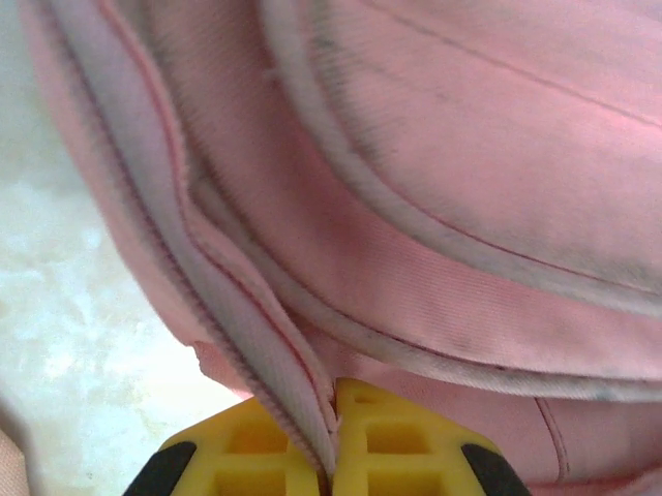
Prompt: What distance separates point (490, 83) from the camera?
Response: about 11 centimetres

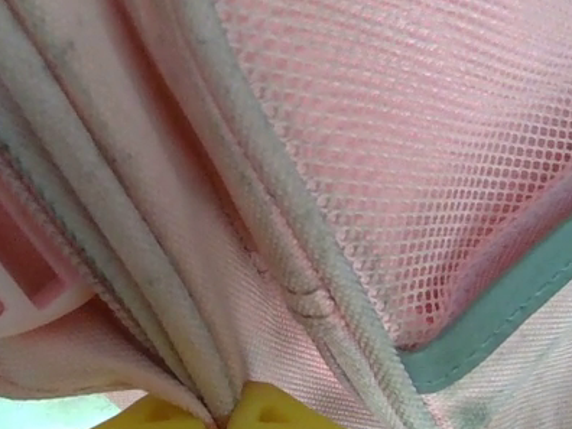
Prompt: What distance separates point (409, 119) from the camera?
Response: about 10 centimetres

